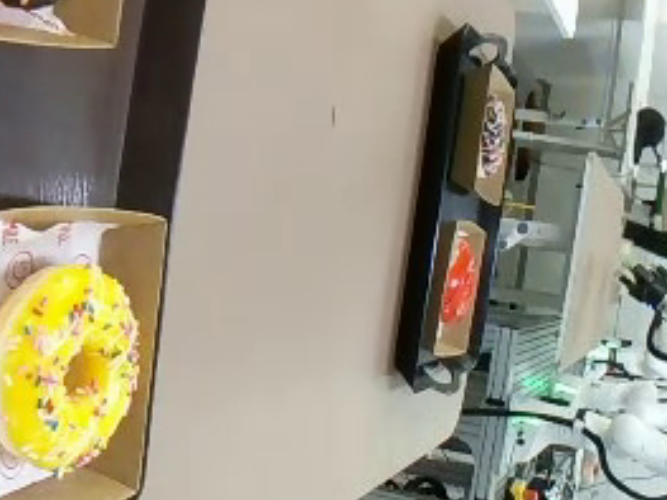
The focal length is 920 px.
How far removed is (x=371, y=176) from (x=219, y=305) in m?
0.266

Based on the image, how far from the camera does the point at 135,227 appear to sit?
438 mm

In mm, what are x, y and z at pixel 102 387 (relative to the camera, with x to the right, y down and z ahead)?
(-107, 62, 410)

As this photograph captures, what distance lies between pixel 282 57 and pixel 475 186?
363mm

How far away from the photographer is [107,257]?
438mm

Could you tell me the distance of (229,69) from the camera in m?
0.557

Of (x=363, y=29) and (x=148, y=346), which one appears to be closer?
(x=148, y=346)

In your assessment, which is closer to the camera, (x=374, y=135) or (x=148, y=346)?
(x=148, y=346)

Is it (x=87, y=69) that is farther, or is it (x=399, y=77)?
(x=399, y=77)

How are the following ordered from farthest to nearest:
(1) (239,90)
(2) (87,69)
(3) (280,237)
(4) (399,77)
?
(4) (399,77) → (3) (280,237) → (1) (239,90) → (2) (87,69)

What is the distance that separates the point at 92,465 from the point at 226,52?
258mm

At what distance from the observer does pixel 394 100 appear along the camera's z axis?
823mm

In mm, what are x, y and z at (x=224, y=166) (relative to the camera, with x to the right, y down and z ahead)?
(-68, -52, 567)

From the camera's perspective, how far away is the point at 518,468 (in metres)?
2.789

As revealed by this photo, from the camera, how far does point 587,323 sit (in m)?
2.775

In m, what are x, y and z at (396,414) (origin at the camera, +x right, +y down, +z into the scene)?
(0.068, 0.176, 0.968)

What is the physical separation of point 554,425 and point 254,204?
242.0 cm

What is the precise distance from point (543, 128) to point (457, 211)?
3412mm

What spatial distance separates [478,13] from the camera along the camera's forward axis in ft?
3.424

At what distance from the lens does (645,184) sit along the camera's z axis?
4.215m

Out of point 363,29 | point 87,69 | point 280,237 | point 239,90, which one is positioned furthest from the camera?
point 363,29

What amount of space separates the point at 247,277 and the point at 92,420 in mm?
223

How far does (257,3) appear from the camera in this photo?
22.66 inches
